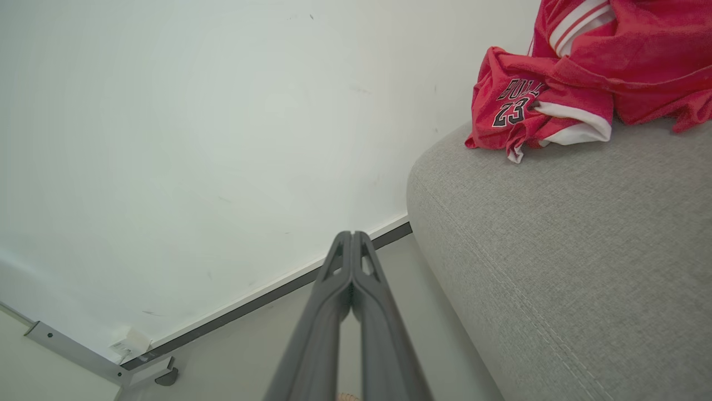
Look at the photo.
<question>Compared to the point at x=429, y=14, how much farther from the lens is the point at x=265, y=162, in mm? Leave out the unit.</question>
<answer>120</answer>
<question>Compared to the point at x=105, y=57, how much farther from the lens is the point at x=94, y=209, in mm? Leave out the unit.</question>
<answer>152</answer>
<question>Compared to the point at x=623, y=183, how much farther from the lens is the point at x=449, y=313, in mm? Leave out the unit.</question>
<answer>383</answer>
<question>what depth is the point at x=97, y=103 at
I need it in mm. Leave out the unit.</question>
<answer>548</answer>
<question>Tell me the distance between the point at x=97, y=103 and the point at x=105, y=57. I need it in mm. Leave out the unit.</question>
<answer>102</answer>
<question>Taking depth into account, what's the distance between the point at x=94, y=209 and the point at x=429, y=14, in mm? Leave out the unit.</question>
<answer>916</answer>
